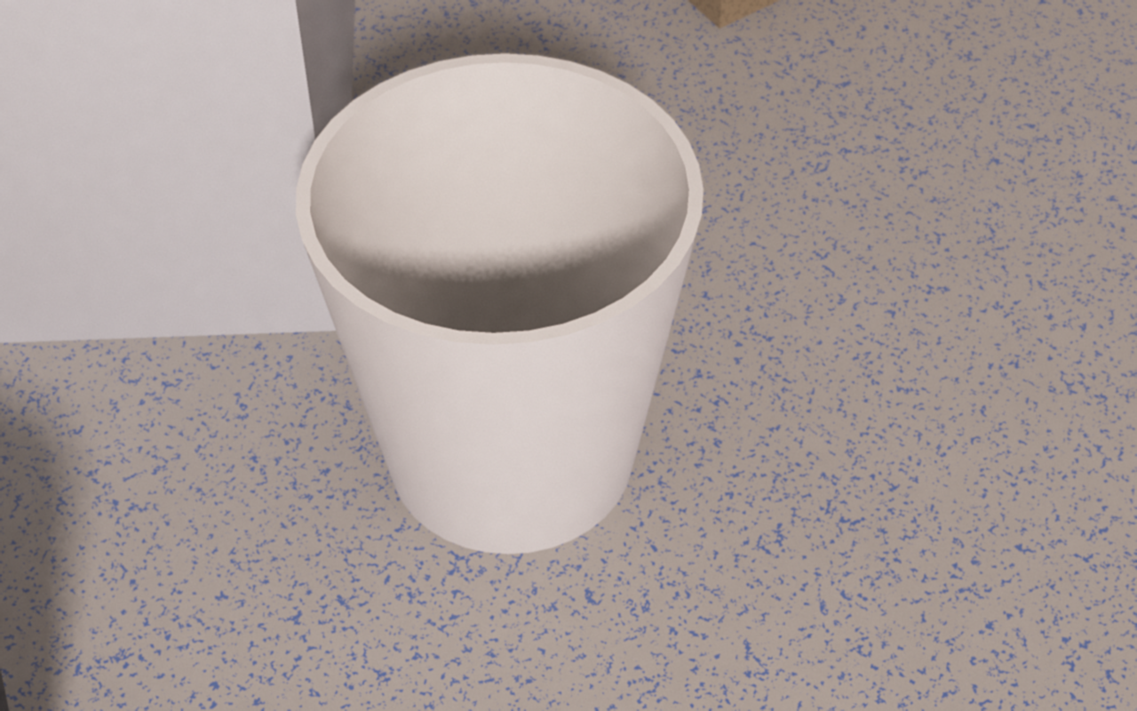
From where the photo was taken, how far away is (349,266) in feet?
1.462

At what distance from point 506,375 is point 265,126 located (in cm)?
10.0

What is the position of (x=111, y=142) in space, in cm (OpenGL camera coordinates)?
(-10.7, 5.0, -46.0)

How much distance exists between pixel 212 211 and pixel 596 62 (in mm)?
149

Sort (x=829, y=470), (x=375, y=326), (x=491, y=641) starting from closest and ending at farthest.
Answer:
(x=375, y=326), (x=491, y=641), (x=829, y=470)

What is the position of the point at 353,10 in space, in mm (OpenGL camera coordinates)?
(-65, 104, -593)

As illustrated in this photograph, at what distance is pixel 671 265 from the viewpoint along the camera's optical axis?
1.323 ft

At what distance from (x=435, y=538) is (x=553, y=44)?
7.10 inches

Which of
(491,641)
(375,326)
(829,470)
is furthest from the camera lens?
(829,470)

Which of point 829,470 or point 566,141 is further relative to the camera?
point 829,470

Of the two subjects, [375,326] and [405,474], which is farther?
[405,474]

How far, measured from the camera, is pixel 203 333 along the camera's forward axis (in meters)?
0.513

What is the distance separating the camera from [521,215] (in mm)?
472

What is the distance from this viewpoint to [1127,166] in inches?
21.74

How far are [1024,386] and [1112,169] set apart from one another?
0.086m

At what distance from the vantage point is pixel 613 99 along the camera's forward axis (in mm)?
440

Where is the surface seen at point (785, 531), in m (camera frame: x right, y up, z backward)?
(0.052, -0.042, -0.473)

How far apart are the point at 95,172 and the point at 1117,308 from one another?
0.866ft

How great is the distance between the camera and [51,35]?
1.425 ft

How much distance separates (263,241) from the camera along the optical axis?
0.488 meters

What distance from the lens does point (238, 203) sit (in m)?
0.477

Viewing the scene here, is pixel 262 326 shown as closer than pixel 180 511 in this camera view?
No

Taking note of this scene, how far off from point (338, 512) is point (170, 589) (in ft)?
0.144
